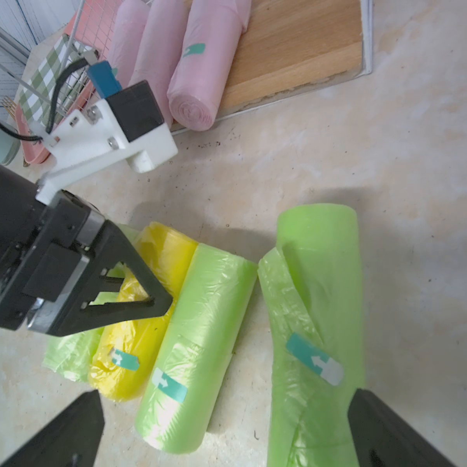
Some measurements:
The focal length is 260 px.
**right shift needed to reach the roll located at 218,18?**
no

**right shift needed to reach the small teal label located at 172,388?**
no

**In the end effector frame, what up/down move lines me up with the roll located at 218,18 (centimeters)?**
up: 15.2

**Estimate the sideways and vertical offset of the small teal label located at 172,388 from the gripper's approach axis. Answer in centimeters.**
left: 3.7, then down: 6.2

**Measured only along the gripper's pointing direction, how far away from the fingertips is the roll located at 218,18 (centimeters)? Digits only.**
22.1

